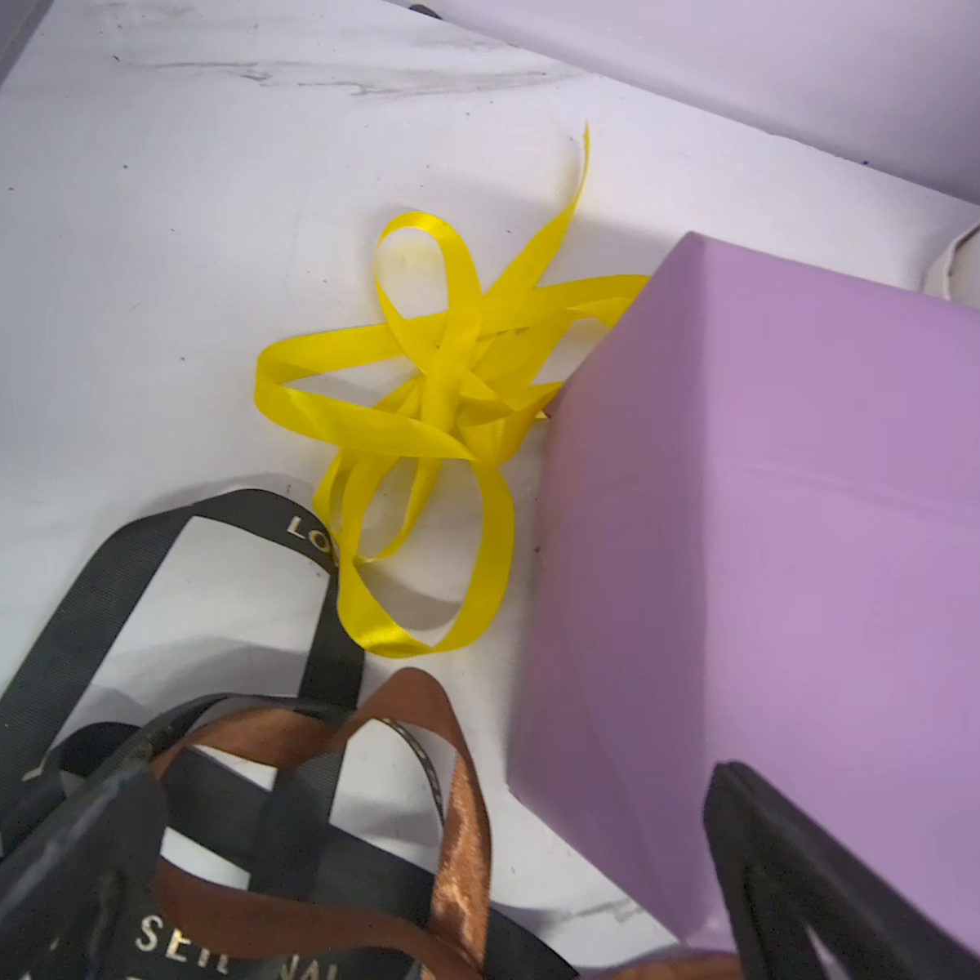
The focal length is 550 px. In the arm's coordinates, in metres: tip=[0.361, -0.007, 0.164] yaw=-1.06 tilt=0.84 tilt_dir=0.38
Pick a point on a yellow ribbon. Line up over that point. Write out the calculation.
Yellow ribbon: pixel (464, 413)
Going straight down, the gripper lands at: (390, 743)
Error right in the picture ≈ 0.030 m
Error up in the picture ≈ 0.140 m
Picture right, in the arm's axes = (cos(yaw), sin(yaw)) = (cos(-1.06), sin(-1.06)) = (0.489, -0.872)
Picture up, in the arm's axes = (-sin(yaw), cos(yaw)) = (0.872, 0.489)
Move = error right · picture right + error up · picture up = 0.030 · (0.489, -0.872) + 0.140 · (0.872, 0.489) = (0.137, 0.042) m
New position = tip + move = (0.361, -0.007) + (0.137, 0.042) = (0.498, 0.035) m
Length of the move = √(0.137² + 0.042²) = 0.143 m
Lined up before moving (within 0.02 m)? 0.143 ≥ 0.02, so no
